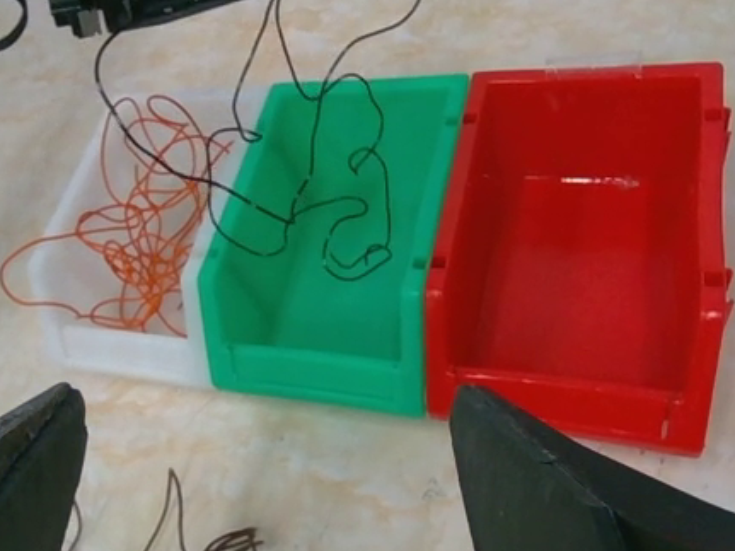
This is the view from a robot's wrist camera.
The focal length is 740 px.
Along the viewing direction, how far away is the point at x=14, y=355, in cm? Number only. 49
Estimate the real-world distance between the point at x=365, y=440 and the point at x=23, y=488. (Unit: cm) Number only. 30
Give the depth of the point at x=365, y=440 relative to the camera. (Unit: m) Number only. 0.40
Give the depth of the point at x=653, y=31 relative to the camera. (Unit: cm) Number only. 50
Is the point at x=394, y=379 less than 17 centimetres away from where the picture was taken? No
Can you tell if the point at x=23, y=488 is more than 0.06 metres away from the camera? Yes
